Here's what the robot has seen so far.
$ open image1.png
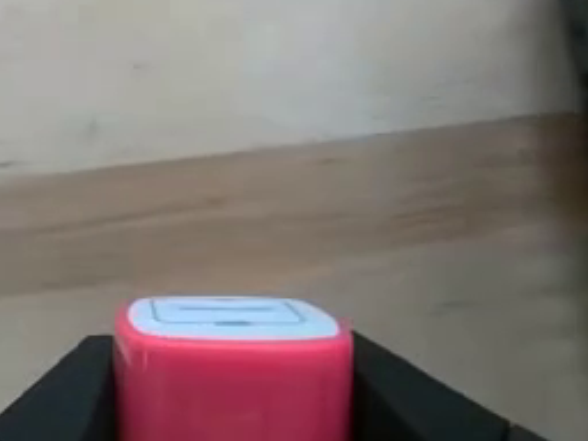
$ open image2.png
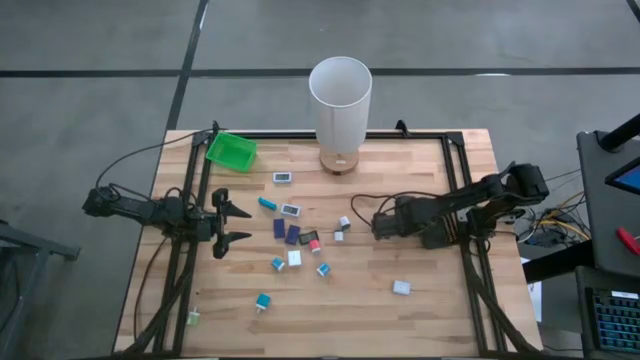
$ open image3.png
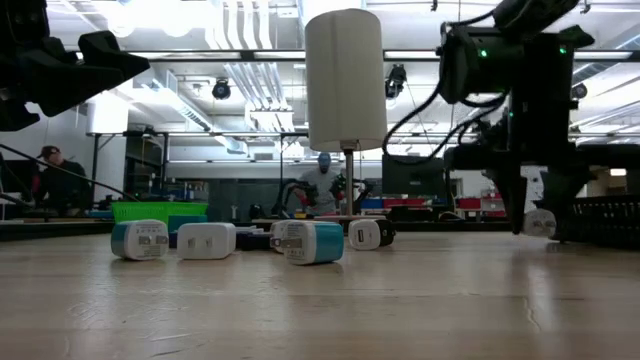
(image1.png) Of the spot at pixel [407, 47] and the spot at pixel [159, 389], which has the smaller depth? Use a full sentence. Comparing how far the spot at pixel [407, 47] and the spot at pixel [159, 389] are from the camera, the nearer is the spot at pixel [159, 389].
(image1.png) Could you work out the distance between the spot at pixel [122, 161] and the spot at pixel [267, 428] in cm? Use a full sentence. The actual distance between the spot at pixel [122, 161] and the spot at pixel [267, 428] is close to 5.3 centimeters.
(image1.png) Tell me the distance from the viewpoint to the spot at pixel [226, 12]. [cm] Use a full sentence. The depth at the spot at pixel [226, 12] is 11.9 centimeters.
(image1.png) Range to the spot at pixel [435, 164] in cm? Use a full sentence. The camera sees the spot at pixel [435, 164] at a depth of 12.6 centimeters.
